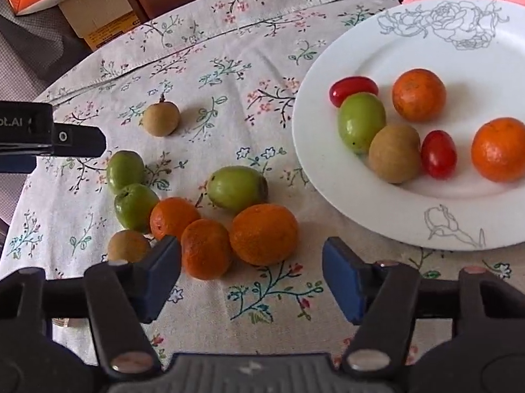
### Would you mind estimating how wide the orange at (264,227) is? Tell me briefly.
Just about 3.3 cm.

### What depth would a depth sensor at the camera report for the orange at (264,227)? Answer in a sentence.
That's 18.4 cm.

